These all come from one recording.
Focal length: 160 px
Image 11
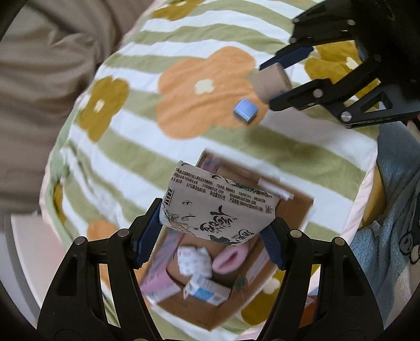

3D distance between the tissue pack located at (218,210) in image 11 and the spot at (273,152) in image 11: 26.6 cm
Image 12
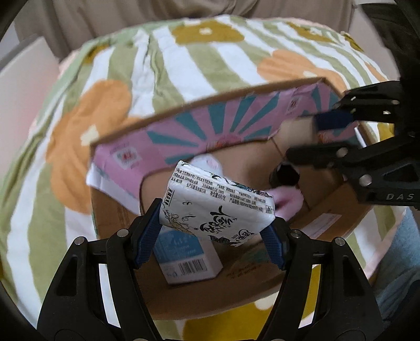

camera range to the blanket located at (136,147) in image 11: 39.0 cm
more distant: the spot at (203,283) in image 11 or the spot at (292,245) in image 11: The spot at (203,283) in image 11
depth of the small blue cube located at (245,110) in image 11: 30.2 cm
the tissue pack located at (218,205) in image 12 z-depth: 8.0 cm
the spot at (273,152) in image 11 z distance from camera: 31.1 cm
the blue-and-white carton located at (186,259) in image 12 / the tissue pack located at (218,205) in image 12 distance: 11.6 cm
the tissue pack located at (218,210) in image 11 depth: 8.0 cm
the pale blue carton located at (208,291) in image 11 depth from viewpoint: 25.9 cm
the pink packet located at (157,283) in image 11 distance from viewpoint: 26.1 cm
